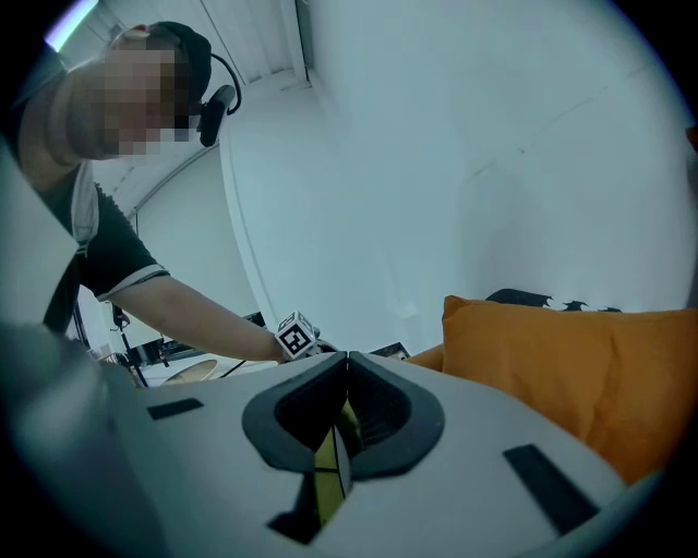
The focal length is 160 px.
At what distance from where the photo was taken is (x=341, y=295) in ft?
3.709

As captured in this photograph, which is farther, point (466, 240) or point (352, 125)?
point (352, 125)

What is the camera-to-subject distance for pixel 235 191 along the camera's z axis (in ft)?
3.449

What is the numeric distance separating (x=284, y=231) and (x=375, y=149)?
2.546 ft

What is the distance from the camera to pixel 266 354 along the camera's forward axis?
0.330 metres

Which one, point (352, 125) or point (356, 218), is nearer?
point (352, 125)

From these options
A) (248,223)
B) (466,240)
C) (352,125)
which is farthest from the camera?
(248,223)

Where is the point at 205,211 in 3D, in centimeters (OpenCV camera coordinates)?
(-134.2, -59.5, 118.2)

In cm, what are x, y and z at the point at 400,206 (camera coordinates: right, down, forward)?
(21.6, -29.8, 65.9)

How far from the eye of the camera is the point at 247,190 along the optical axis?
1055 mm

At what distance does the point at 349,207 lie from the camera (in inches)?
42.69

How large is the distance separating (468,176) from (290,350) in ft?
1.848

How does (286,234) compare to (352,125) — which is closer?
(352,125)

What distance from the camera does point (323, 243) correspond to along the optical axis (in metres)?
1.100

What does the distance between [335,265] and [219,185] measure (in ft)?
4.363

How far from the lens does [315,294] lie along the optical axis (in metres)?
1.126

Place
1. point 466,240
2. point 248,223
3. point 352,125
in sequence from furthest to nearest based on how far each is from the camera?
point 248,223
point 352,125
point 466,240

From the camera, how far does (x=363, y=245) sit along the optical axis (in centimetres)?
110.7

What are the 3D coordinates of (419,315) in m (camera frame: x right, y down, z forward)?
(0.386, 0.221, 0.869)

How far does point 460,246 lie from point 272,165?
134.1cm

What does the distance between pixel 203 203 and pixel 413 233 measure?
180.6cm

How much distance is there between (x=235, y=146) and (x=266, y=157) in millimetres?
383

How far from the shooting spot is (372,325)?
3.788 ft
